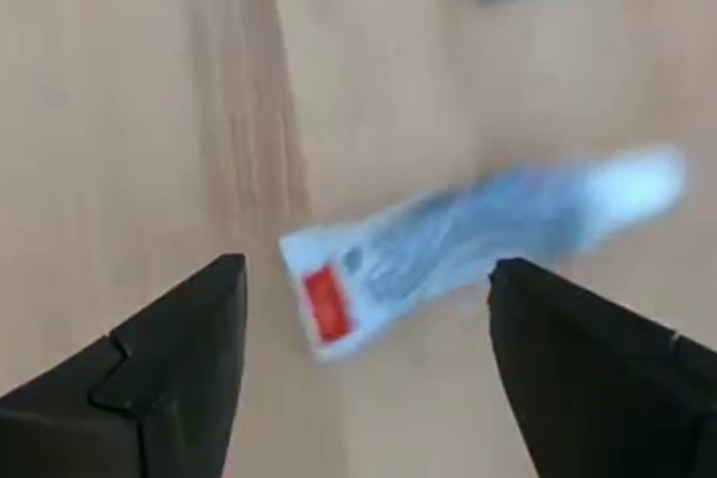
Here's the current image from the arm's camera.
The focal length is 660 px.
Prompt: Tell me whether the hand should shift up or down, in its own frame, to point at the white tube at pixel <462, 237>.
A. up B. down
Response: B

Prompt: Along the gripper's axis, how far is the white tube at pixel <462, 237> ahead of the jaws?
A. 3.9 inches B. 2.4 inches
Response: B

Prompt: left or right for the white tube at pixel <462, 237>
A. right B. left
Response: A

